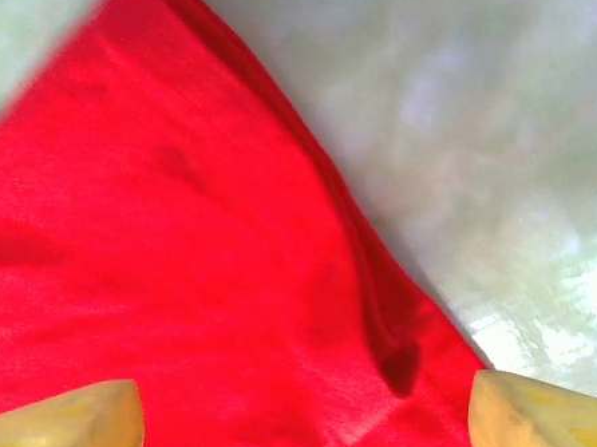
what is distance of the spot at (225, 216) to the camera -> Approximately 138 millimeters.
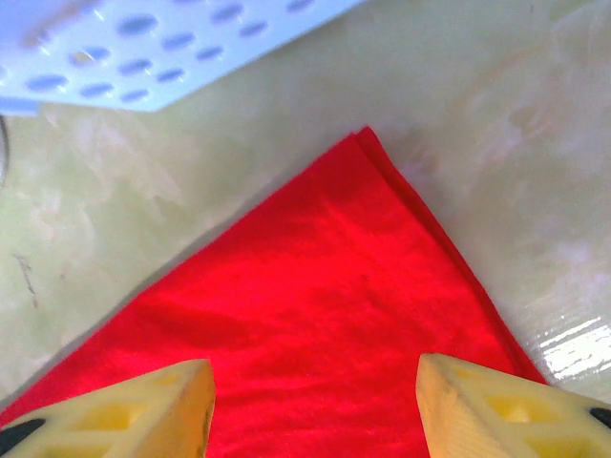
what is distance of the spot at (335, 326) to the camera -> Approximately 135 millimeters.
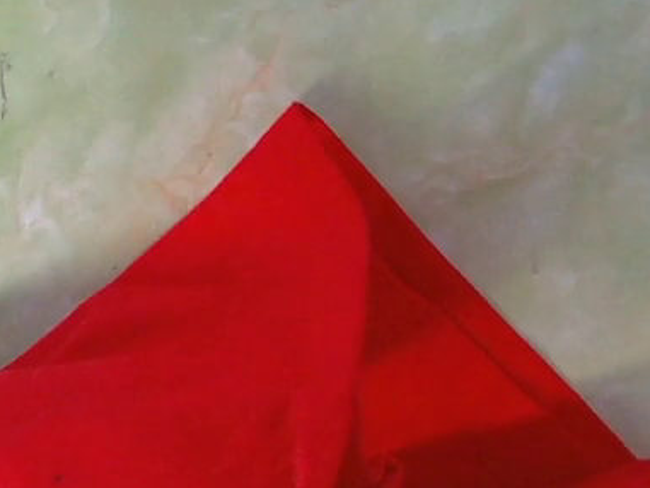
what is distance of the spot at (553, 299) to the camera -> Approximately 185 millimeters.
